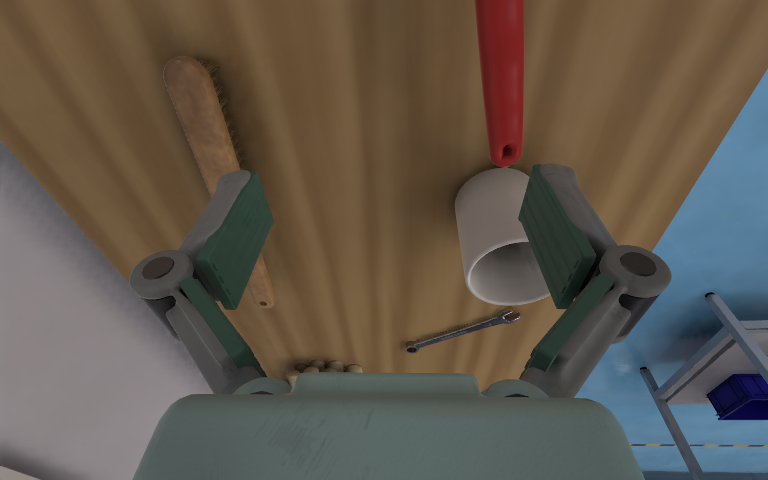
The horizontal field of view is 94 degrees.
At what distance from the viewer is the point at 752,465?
3.536m

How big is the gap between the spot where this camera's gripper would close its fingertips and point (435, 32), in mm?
172

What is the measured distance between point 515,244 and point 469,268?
0.093 m

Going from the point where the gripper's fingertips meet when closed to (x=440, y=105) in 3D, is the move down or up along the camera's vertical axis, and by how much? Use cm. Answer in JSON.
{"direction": "up", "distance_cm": 8.9}

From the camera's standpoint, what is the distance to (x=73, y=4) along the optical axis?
0.795 ft

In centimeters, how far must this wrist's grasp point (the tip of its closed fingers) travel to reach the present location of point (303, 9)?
18.2

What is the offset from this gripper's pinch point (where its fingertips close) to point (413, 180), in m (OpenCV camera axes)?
(0.024, -0.038, 0.198)

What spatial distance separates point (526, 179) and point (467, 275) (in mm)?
104

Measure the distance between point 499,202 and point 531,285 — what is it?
0.262 ft

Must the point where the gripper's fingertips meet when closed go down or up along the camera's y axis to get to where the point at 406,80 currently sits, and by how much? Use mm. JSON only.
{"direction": "up", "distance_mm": 103}

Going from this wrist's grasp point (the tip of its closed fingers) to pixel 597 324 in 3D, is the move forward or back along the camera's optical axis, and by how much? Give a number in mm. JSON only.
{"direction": "back", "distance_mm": 56}

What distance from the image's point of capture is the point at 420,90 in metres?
0.276

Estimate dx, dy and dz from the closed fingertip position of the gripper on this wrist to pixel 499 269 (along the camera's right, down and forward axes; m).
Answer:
(0.102, 0.044, 0.193)

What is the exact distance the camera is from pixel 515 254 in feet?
1.099

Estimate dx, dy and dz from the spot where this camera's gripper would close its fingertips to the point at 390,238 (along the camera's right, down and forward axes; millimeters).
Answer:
(3, 16, 251)

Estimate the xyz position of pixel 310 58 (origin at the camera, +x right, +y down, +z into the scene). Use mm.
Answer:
(-54, -132, 262)

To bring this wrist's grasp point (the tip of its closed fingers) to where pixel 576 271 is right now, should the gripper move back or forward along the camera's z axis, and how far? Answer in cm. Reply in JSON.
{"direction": "back", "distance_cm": 3.9}

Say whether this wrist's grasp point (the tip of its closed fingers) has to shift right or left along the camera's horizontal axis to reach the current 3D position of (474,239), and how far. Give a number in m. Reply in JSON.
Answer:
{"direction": "right", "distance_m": 0.066}

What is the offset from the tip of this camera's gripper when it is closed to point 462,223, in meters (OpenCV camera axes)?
(0.063, 0.003, 0.171)

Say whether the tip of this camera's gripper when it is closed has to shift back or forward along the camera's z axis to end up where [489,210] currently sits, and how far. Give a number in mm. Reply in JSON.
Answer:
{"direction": "forward", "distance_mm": 147}
